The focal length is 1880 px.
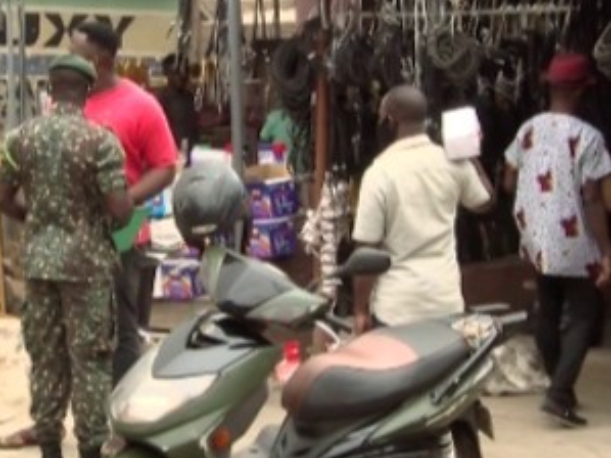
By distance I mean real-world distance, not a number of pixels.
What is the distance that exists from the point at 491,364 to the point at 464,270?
353 cm

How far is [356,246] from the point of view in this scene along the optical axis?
855 cm

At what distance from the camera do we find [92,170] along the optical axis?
688 cm

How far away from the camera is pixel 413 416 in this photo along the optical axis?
6.26m

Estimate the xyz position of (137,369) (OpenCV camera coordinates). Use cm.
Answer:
(-53, 44, 602)

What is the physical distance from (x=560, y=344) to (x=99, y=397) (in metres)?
2.68

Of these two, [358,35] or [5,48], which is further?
[5,48]

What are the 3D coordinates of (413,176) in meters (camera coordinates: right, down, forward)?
(0.43, -0.21, 7.56)

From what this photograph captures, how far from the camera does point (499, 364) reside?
9318mm

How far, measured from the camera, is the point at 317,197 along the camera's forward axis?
9.80 metres

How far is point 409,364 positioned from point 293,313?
0.48m

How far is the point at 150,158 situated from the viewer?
25.0 feet

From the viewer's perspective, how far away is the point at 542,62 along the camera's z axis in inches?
393

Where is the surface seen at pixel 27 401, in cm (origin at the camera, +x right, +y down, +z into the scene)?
(-140, 87, 954)

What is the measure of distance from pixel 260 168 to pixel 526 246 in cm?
315

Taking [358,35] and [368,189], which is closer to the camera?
[368,189]

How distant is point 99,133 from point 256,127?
7.27 metres

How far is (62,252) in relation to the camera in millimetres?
6900

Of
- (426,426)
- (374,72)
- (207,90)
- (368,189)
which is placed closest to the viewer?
(426,426)

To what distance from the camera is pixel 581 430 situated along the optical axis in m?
8.49

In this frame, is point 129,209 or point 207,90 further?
point 207,90

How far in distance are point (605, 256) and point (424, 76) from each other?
1.52 m

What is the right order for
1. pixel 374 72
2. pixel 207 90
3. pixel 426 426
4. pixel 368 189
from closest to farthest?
pixel 426 426, pixel 368 189, pixel 374 72, pixel 207 90
